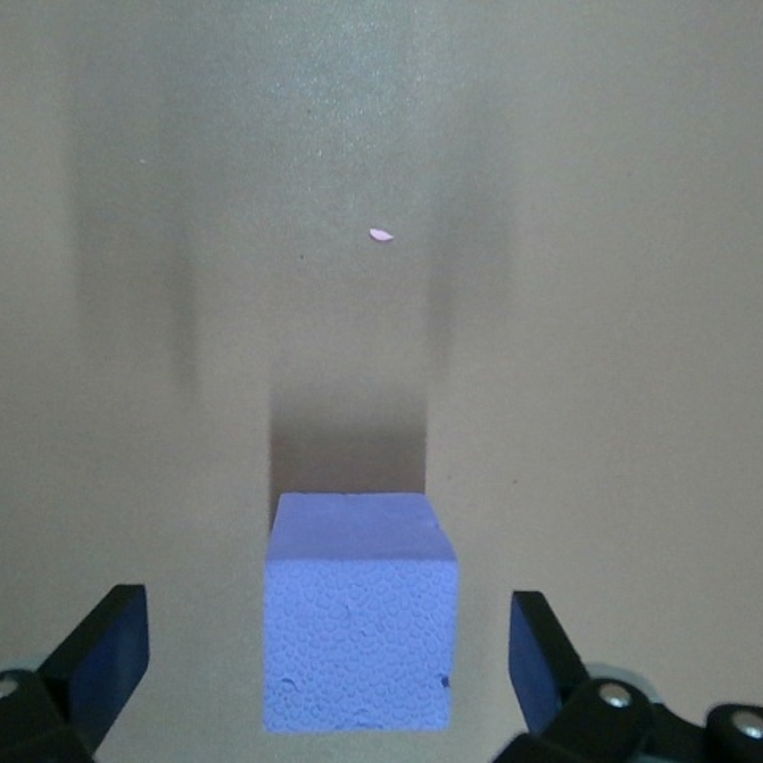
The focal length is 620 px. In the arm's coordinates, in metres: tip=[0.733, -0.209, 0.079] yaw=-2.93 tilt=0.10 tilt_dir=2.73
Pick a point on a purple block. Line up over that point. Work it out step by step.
Purple block: at (361, 571)
Spot straight below the gripper: (328, 582)
Error right in the image ≈ 0.010 m
Error up in the image ≈ 0.003 m
Image right, in the arm's axes = (cos(yaw), sin(yaw)) = (cos(-2.93), sin(-2.93)) = (-0.978, -0.210)
Image up, in the arm's axes = (-sin(yaw), cos(yaw)) = (0.210, -0.978)
Move = error right × image right + error up × image up = 0.010 × (-0.978, -0.210) + 0.003 × (0.210, -0.978) = (-0.009, -0.005) m
Goal = tip + move = (0.733, -0.209) + (-0.009, -0.005) = (0.724, -0.214) m
Distance to move = √((-0.009)² + (-0.005)²) = 0.010 m
Lined up to begin with (within 0.02 m)? 0.010 < 0.02, so yes
